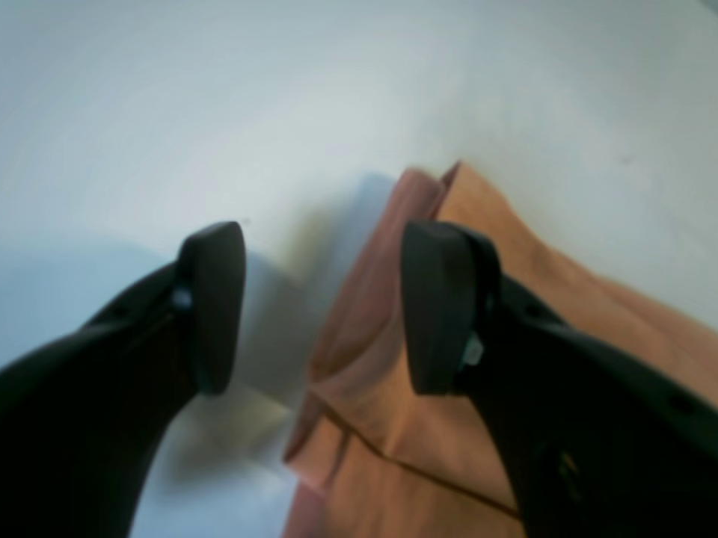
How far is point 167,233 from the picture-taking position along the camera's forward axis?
0.463 ft

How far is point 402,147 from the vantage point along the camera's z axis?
0.200 m

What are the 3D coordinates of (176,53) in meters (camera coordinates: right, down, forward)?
(-0.085, -0.100, 0.183)

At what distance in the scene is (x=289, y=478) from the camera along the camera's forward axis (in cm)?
12.1

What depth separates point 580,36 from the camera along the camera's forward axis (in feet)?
1.026

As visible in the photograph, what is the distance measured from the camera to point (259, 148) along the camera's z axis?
0.173m

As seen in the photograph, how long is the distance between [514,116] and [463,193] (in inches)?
3.31

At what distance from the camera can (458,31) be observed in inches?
10.47

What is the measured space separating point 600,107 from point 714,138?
0.325 ft

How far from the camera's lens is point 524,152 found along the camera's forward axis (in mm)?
229

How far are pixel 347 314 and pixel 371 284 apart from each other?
1.6 centimetres

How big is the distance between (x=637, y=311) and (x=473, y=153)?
109 millimetres

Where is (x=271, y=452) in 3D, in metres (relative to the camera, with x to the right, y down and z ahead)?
(-0.027, 0.057, 0.123)

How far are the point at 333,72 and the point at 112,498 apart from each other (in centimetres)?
20.4

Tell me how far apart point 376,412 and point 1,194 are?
0.476ft

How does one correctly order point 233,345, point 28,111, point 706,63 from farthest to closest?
1. point 706,63
2. point 28,111
3. point 233,345

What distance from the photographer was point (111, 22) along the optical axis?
0.180 m

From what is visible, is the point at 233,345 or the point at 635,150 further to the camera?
the point at 635,150

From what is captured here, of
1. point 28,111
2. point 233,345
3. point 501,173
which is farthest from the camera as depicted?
point 501,173

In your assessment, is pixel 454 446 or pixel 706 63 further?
pixel 706 63

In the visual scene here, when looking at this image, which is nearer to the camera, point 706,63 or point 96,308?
point 96,308

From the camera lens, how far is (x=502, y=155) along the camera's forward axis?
0.729ft

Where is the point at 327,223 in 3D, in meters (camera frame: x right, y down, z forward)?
(-0.013, -0.019, 0.166)
